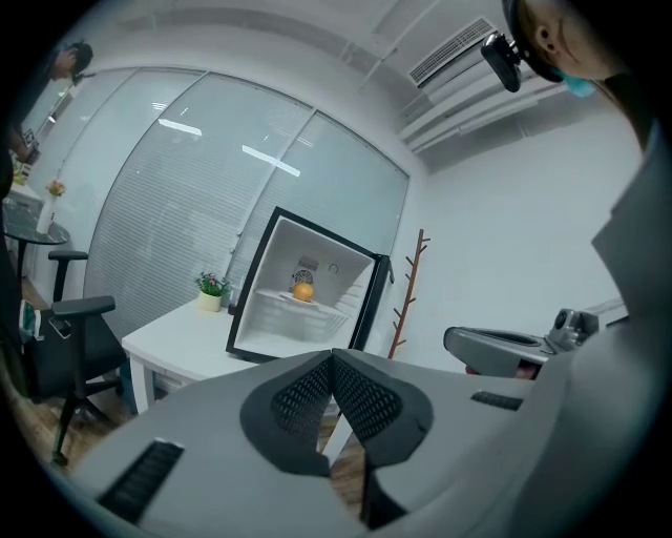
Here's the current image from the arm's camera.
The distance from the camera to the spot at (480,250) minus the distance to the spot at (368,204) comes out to -32.1 cm.
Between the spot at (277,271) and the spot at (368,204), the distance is 87.7 cm.
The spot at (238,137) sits 75.3 cm from the camera.
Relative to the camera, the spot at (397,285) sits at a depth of 123.9 cm.
